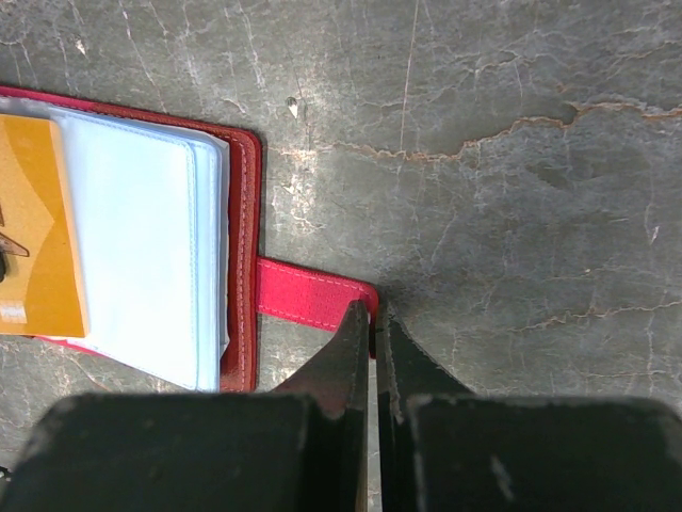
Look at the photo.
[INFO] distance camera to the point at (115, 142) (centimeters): 14.9
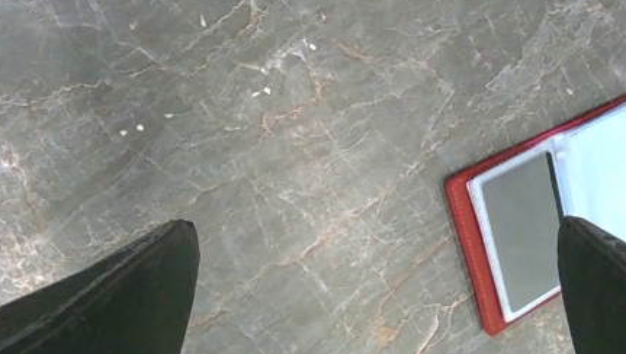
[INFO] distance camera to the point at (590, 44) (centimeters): 36.6
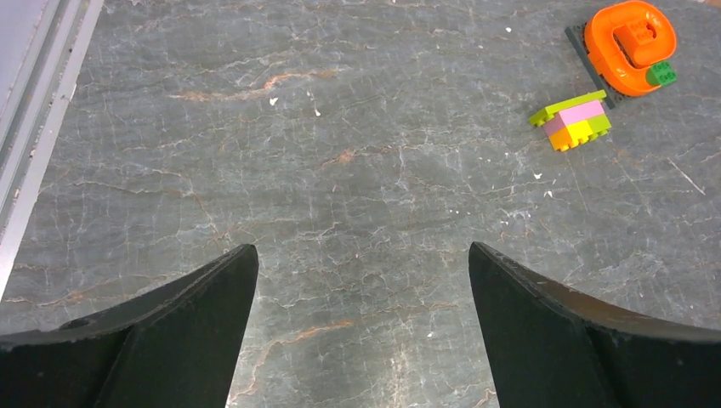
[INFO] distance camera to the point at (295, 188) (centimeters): 37.1
